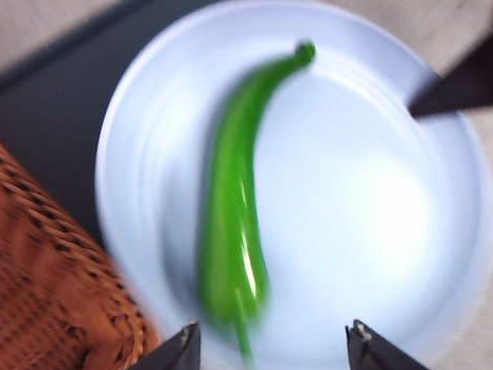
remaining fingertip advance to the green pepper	13.4 centimetres.
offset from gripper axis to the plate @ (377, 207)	Right 7.1 centimetres, then down 2.4 centimetres.
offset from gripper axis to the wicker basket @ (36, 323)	Left 14.5 centimetres, then down 7.8 centimetres.
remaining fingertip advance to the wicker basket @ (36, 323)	14.2 centimetres.
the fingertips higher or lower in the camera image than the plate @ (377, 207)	Lower.
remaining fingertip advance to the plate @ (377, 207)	20.5 centimetres.
